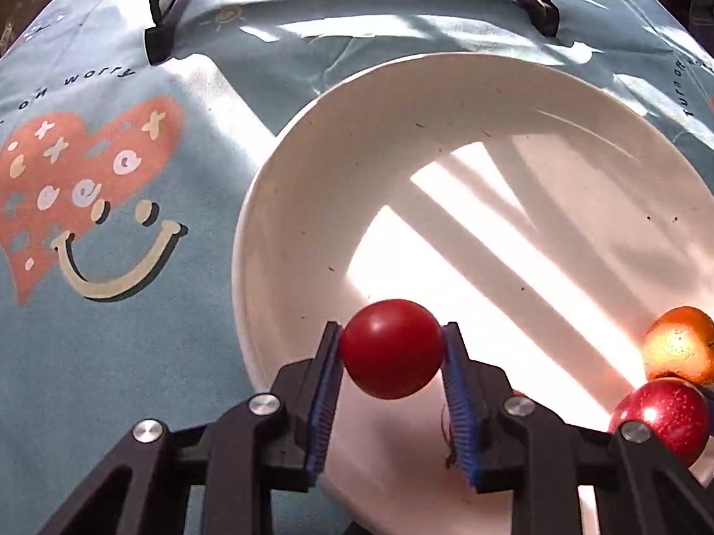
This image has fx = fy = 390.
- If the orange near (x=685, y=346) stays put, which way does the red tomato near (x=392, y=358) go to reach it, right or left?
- right
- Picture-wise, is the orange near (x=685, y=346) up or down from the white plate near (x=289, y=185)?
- down
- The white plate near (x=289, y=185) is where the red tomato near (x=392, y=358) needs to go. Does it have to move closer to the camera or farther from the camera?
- farther
